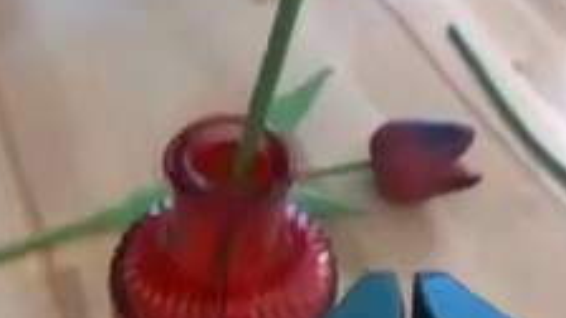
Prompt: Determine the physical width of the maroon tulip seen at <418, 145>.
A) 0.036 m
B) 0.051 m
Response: A) 0.036 m

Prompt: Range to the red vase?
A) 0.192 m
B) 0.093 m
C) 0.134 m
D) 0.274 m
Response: A) 0.192 m

